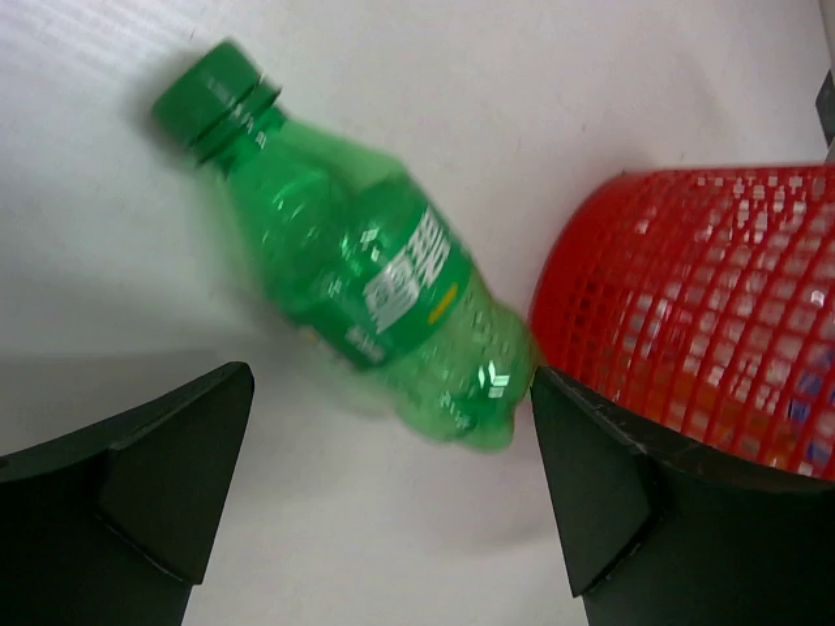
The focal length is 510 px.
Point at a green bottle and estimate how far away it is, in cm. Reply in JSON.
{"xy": [367, 279], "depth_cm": 14.4}
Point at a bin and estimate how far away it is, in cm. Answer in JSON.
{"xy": [705, 300], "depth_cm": 22.5}
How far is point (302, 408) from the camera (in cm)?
21.1
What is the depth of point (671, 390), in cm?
23.1
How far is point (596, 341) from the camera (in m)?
0.261
